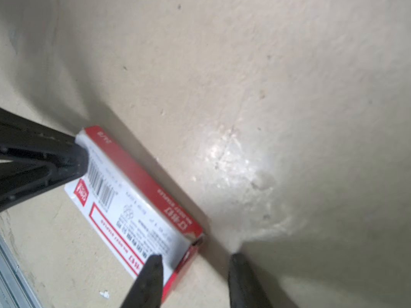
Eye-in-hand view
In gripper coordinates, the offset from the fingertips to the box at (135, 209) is 2.4 centimeters left, 0.8 centimeters up and 2.2 centimeters forward.
